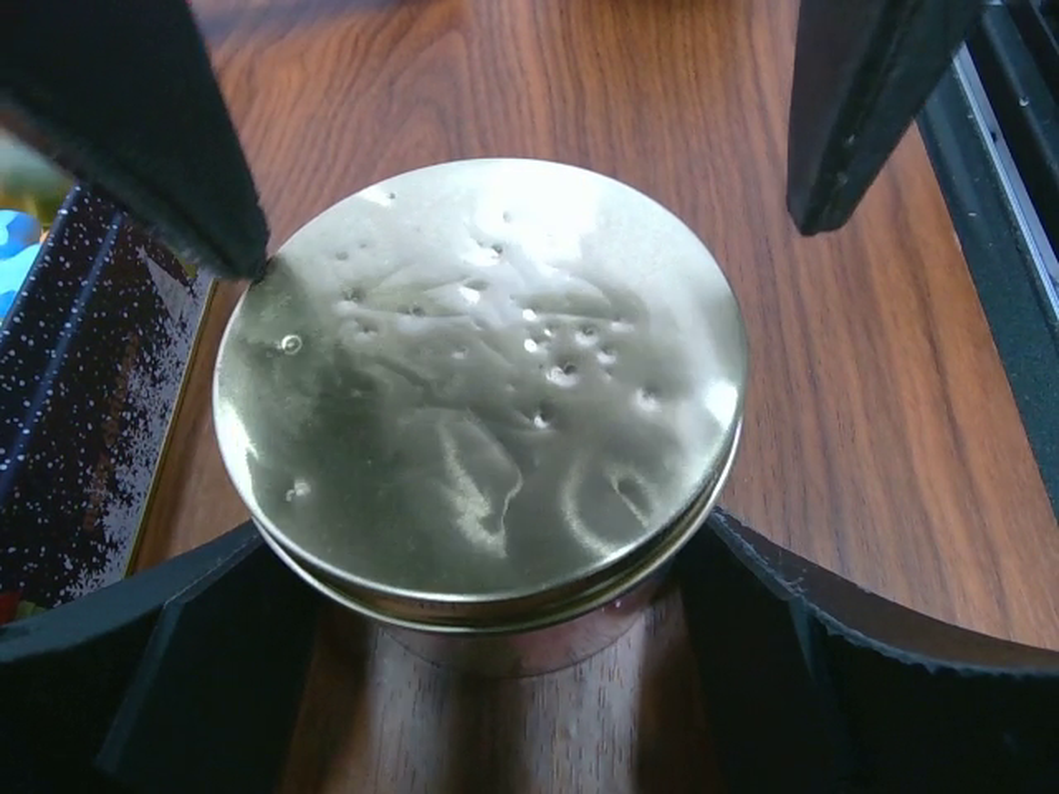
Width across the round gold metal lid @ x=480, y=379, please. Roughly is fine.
8cm
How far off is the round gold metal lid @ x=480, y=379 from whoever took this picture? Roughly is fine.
9cm
